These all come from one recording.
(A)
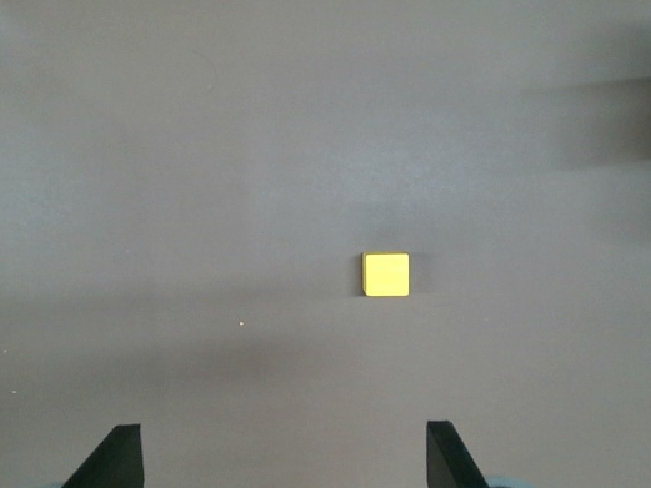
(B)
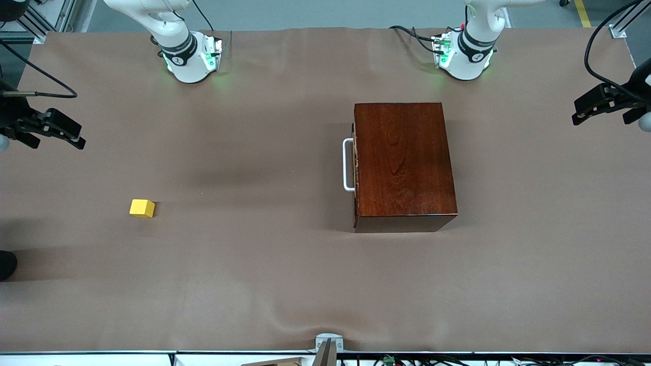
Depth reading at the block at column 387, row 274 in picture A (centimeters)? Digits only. 56
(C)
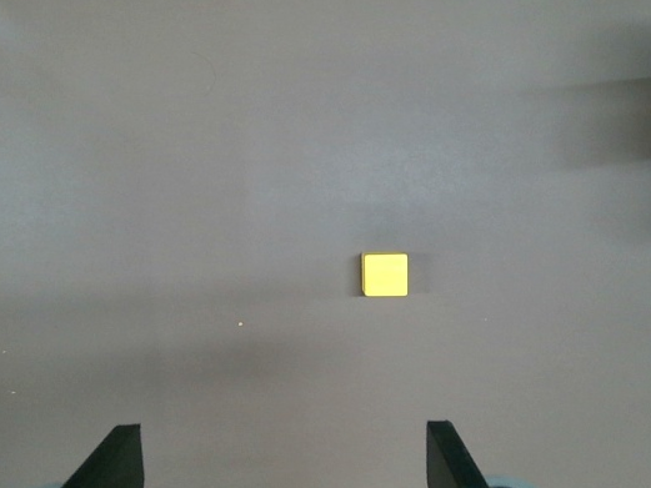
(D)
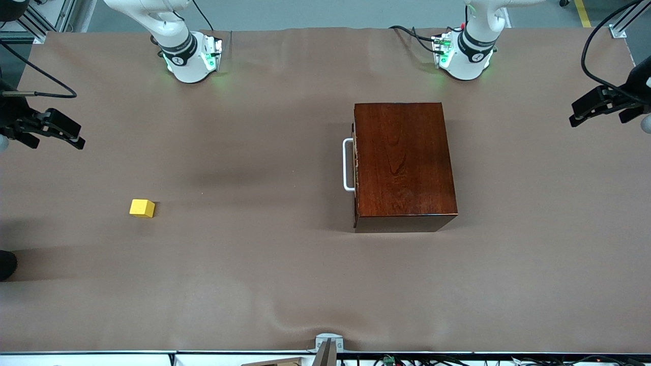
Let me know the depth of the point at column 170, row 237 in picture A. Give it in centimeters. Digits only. 61
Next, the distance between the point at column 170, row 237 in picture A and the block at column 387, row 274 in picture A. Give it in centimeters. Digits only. 27
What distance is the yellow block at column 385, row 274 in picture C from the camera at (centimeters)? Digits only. 56
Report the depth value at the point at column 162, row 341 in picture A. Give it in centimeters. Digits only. 61
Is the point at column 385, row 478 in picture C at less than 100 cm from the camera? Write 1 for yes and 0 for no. 1
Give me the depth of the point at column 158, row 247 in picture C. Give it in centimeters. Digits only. 61
